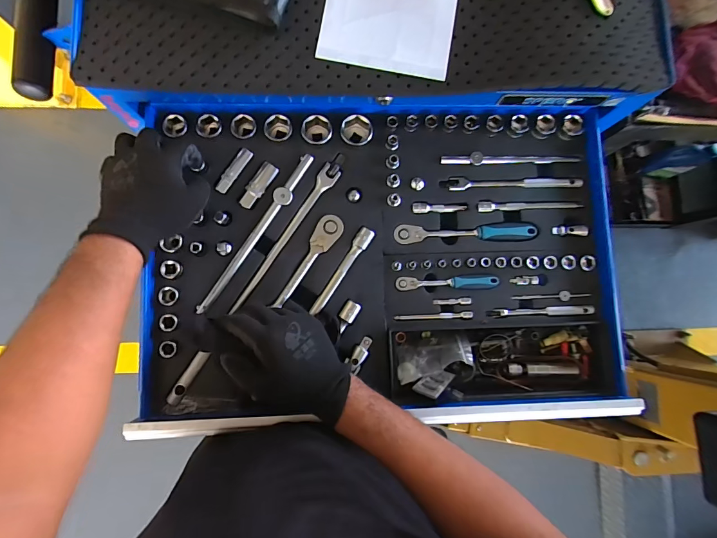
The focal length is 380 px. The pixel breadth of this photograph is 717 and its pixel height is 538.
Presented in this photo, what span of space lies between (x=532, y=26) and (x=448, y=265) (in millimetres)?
294

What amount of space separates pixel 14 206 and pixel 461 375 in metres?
1.94

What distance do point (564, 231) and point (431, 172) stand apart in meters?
0.20

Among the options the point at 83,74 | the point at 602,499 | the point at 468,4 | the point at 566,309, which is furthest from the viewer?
the point at 602,499

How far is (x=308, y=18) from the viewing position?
1.425ft

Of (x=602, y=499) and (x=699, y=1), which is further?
(x=602, y=499)

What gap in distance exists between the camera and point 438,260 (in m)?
0.49

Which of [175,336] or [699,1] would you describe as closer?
[175,336]

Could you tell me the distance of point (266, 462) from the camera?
33.5 centimetres

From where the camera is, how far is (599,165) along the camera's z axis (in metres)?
0.51

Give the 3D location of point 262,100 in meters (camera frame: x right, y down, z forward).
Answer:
(-0.126, -0.221, 0.491)

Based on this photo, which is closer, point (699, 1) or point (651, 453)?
point (699, 1)

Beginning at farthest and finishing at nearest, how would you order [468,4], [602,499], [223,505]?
[602,499], [468,4], [223,505]

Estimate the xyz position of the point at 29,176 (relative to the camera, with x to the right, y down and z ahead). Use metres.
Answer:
(-1.382, -0.388, 1.575)

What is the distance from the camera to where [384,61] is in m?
0.43

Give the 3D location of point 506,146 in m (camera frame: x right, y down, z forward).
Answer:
(0.211, -0.174, 0.533)

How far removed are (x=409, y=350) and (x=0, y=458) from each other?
1.317 ft

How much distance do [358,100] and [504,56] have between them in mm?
182

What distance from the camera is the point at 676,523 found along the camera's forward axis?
1.50 m

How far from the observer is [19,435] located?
10.19 inches

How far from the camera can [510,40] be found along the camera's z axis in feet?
1.42

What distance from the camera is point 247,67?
16.61 inches

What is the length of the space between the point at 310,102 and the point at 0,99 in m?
1.68
